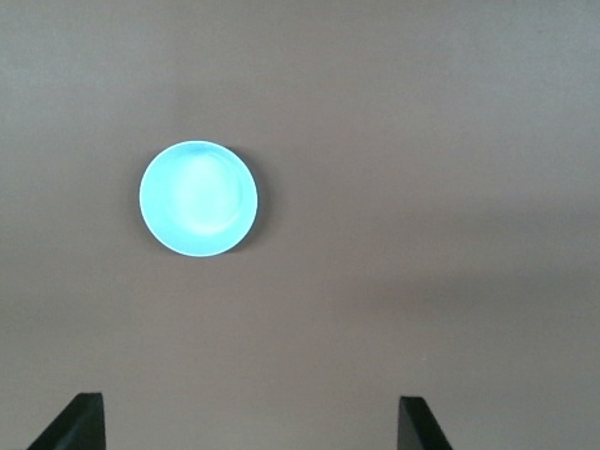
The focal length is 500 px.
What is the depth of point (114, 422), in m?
0.611
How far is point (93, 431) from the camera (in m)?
0.144
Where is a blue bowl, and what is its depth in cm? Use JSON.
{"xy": [198, 190], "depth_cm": 55.2}
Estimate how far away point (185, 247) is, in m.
0.539
